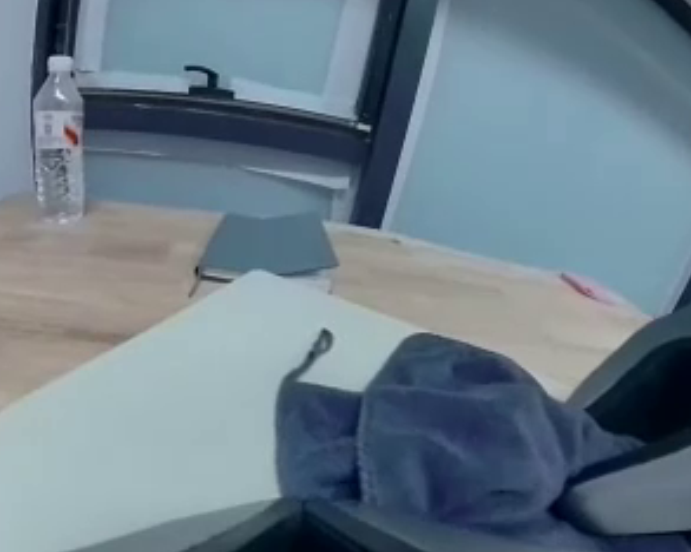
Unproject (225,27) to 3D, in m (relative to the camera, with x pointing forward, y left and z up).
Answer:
(0.816, 0.291, 0.658)

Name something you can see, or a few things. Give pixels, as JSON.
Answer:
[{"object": "cloth", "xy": [456, 430]}, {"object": "board", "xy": [137, 425]}]

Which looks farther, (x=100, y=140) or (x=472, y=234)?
(x=472, y=234)

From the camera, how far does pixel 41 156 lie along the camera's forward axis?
0.371m

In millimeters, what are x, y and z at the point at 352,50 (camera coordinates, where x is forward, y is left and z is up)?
(899, -30, 605)

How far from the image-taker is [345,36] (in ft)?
2.891

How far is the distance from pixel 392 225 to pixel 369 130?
0.304 meters

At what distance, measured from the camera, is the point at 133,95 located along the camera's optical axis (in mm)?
786

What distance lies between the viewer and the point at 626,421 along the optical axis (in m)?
0.136

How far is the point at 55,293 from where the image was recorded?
10.49 inches

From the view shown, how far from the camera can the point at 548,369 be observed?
0.364 m

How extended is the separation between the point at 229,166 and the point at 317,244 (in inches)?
25.14

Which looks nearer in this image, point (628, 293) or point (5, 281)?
point (5, 281)

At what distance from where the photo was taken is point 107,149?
0.850 meters

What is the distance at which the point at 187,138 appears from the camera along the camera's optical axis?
882mm

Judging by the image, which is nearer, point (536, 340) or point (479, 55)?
point (536, 340)

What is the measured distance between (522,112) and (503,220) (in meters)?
0.346

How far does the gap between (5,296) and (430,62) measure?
1.071 metres
